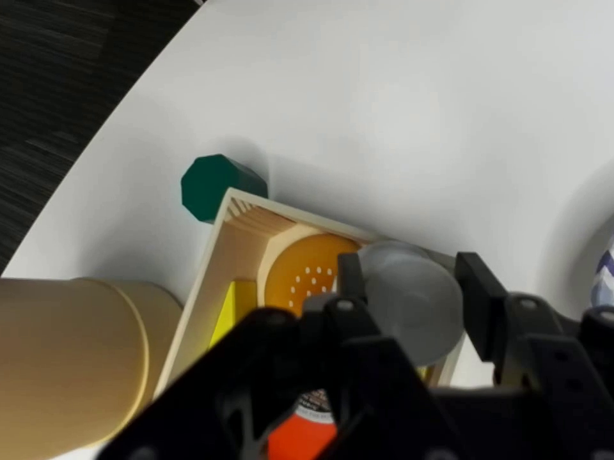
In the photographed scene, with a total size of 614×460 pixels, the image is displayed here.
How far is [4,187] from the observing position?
139.7cm

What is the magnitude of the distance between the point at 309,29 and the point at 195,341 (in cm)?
20.2

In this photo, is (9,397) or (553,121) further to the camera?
(553,121)

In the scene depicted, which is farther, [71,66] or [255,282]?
[71,66]

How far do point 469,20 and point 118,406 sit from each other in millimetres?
277

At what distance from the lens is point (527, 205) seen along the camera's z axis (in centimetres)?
24.5

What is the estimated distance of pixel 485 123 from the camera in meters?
0.26

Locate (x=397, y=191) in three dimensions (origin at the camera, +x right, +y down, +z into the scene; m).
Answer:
(0.052, -0.022, 0.269)

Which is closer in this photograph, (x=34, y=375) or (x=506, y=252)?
(x=34, y=375)

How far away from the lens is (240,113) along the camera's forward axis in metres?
0.31

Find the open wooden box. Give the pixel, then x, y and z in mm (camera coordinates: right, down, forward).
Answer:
(240, 246), at (-35, 9, 251)

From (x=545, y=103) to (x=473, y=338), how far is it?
0.16 metres

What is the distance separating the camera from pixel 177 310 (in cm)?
28.4

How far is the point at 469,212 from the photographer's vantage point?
10.02 inches

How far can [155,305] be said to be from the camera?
0.889 feet

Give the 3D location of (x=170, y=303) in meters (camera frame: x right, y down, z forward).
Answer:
(-0.082, 0.044, 0.284)

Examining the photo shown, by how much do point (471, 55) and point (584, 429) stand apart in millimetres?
236

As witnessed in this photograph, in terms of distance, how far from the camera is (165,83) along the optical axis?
1.074 feet
